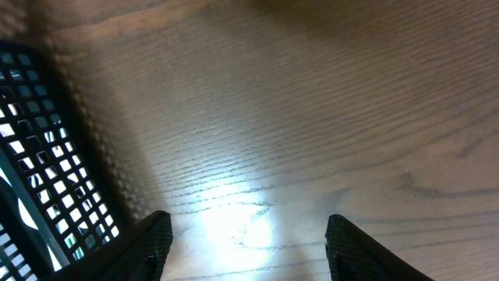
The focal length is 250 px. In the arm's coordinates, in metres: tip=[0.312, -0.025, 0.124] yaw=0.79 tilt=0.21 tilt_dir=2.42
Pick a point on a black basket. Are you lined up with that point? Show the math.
Black basket: pixel (56, 176)
Where the gripper would land: (249, 144)
Offset right in the picture ≈ -0.142 m
Offset up in the picture ≈ -0.014 m
Picture right, in the arm's axes = (cos(yaw), sin(yaw)) = (cos(0.79), sin(0.79)) = (0.704, 0.710)
Picture up, in the arm's axes = (-sin(yaw), cos(yaw)) = (-0.710, 0.704)
Move = offset right × picture right + offset up × picture up = -0.142 × (0.704, 0.710) + (-0.014) × (-0.710, 0.704) = (-0.090, -0.111) m
Target = tip + move = (0.312, -0.025) + (-0.090, -0.111) = (0.222, -0.136) m
Length of the move = √((-0.090)² + (-0.111)²) = 0.143 m
Lined up (within 0.02 m)? 0.143 ≥ 0.02, so no
